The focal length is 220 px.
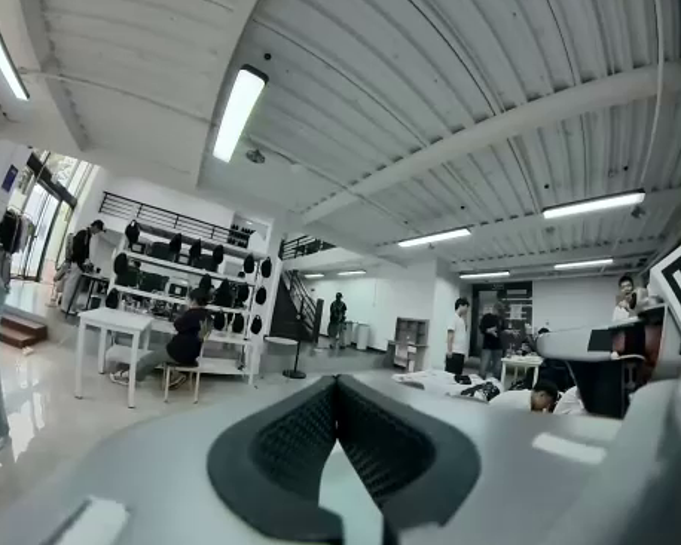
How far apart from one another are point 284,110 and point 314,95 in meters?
0.363

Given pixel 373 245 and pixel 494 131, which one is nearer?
pixel 494 131

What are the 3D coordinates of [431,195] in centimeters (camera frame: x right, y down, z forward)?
(129.0, -108.9, 293.5)

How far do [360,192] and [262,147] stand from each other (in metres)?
1.340

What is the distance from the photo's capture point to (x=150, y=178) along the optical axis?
8.716ft

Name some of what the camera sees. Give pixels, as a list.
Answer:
- pale pan (344, 516)

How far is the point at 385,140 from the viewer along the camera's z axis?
2.081 m

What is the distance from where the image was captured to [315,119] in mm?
1926

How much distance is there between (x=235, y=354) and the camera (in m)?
3.640

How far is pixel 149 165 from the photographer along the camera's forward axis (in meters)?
2.604

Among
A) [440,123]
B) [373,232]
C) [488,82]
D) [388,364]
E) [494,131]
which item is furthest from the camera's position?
[388,364]

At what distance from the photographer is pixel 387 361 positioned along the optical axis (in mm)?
5474

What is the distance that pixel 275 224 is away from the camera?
3.892m

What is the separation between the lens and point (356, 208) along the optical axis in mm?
3678

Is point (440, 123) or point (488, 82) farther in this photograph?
point (440, 123)

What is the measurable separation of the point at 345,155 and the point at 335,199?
0.940 m

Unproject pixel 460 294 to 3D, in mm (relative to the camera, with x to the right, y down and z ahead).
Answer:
(3084, 584, 5376)

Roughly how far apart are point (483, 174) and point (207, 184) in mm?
3996
